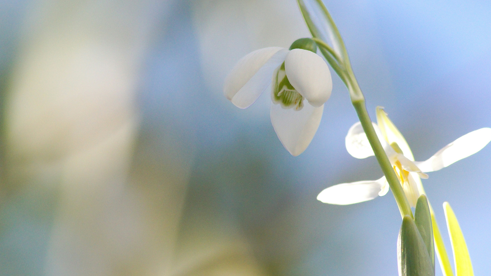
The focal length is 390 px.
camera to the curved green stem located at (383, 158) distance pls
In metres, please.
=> about 0.086 m
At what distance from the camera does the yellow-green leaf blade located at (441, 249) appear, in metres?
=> about 0.100 m
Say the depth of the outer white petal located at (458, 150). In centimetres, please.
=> about 9.8 cm
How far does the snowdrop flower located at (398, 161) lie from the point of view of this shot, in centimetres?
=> about 10.5 cm
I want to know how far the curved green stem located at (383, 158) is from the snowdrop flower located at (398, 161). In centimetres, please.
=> about 2.3 cm
